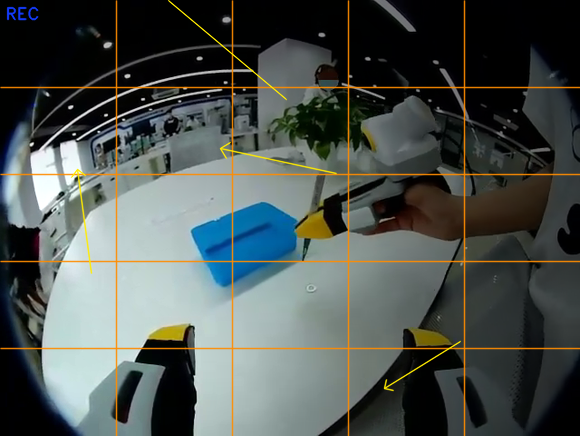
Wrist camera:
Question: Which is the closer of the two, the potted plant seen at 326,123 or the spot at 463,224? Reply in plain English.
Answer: The spot at 463,224 is the nearer one.

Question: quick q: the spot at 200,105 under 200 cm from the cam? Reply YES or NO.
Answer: NO

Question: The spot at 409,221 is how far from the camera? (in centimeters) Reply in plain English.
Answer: About 20.6 cm from the camera.

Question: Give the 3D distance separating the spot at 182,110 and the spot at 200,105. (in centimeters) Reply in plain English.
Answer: It's about 49.6 cm.

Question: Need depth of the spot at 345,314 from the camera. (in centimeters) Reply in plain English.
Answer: The depth is 24.5 cm.

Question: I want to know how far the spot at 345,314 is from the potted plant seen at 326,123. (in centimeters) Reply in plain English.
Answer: That's roughly 60.8 cm.

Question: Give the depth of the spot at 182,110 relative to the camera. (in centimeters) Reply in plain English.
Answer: Roughly 354.8 cm from the viewpoint.

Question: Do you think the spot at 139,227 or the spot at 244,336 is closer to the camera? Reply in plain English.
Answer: The spot at 244,336 is nearer the lens.

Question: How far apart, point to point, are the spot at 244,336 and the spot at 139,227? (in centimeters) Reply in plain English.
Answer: About 48.2 cm apart.

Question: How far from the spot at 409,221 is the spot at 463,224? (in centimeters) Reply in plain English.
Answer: Roughly 7.0 cm.

